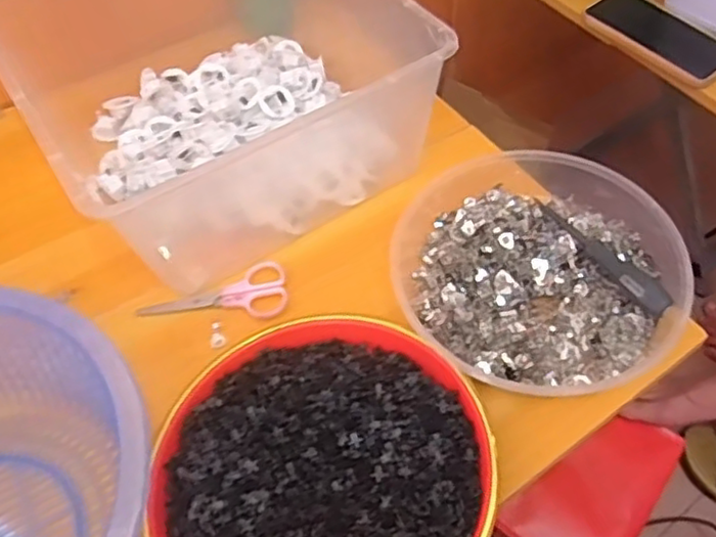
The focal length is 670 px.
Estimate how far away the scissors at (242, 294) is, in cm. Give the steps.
Edges: (138, 316), (277, 263)
Actual size parallel to the image plane ≈ 12.0 cm
Apparent size = sqrt((277 - 138)^2 + (316 - 263)^2) = 149 px
Depth = focal length * actual size / apparent size = 670 * 12.0 / 149 = 54.0 cm
